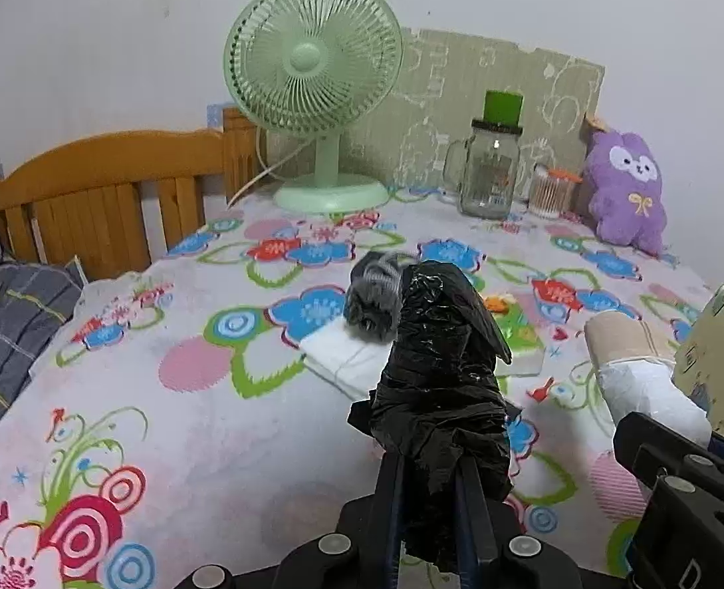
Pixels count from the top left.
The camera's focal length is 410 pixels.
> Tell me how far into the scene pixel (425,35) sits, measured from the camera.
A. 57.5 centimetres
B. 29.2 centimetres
A
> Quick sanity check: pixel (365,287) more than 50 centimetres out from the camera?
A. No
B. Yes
A
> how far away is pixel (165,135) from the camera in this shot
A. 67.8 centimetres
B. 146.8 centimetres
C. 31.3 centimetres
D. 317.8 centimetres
A
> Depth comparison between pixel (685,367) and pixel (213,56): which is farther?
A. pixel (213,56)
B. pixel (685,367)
A
